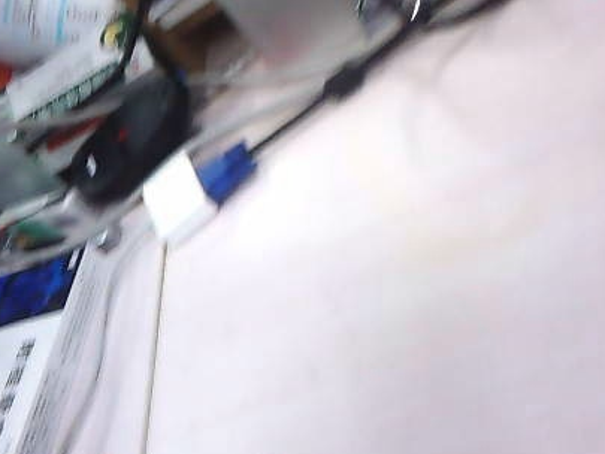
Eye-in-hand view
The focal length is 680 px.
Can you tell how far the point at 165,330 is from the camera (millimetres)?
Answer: I'd estimate 389 millimetres.
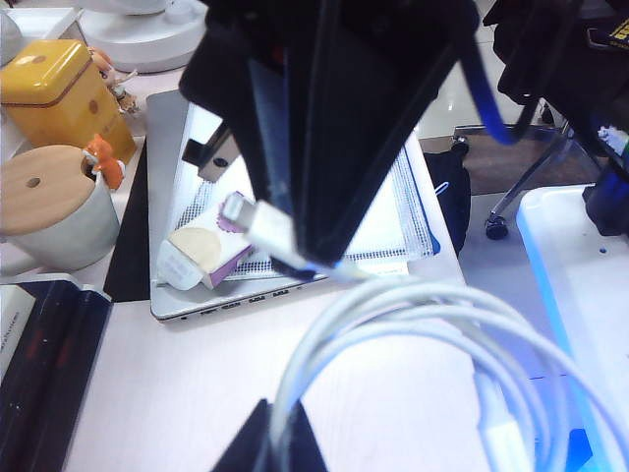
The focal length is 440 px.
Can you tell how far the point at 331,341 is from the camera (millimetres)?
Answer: I'd estimate 97 millimetres.
